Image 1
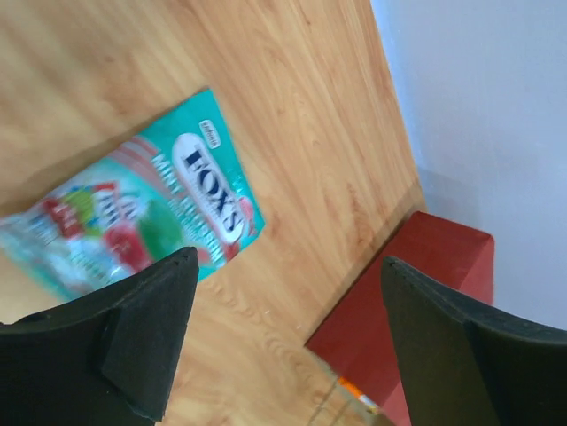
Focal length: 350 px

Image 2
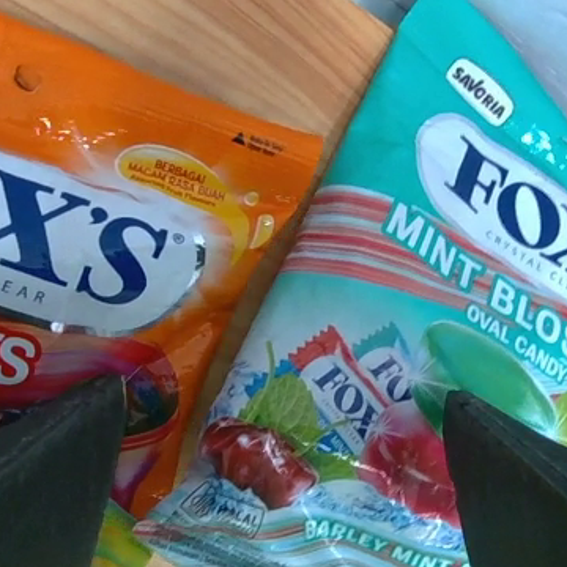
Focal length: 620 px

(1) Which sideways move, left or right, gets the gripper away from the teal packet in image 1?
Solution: right
